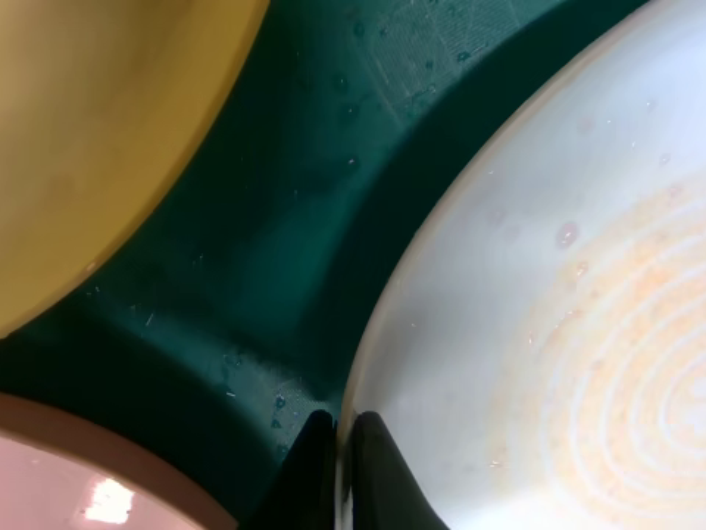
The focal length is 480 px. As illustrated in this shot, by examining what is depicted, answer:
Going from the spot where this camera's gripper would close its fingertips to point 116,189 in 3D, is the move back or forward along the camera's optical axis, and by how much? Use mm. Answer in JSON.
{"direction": "back", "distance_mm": 28}

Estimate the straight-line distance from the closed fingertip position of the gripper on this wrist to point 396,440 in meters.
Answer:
0.019

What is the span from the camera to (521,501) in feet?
0.402

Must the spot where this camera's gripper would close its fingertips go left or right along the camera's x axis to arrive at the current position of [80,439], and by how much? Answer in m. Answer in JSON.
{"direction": "left", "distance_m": 0.047}

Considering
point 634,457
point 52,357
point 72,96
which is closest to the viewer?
point 72,96

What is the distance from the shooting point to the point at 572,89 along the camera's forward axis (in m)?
0.089

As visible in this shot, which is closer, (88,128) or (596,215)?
(88,128)

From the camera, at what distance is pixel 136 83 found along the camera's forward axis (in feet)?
0.234

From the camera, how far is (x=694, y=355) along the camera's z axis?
0.113 meters

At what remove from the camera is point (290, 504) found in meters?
0.060

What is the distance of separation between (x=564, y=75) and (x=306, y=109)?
48 millimetres

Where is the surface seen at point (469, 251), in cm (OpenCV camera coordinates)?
(2.3, -0.3, 9.7)

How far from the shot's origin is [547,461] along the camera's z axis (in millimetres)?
120

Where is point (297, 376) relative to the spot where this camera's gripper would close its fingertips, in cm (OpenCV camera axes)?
(-0.9, -1.0, 0.7)

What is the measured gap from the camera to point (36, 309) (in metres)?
0.068

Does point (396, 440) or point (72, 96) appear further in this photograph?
point (396, 440)

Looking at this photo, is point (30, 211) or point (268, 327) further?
point (268, 327)

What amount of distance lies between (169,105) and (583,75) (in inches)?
2.87

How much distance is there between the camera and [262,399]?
0.340 ft

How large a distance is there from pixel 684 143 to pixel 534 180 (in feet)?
0.104

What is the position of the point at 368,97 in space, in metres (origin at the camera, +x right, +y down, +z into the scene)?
(0.003, -0.029, 0.084)

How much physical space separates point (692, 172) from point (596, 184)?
0.021 metres

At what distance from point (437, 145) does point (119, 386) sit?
80mm

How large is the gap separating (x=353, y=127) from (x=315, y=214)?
0.057ft

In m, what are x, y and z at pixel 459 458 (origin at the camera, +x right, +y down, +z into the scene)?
(0.026, 0.047, 0.115)

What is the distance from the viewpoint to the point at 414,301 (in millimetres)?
98

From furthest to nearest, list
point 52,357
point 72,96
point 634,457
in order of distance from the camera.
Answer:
point 634,457 → point 52,357 → point 72,96
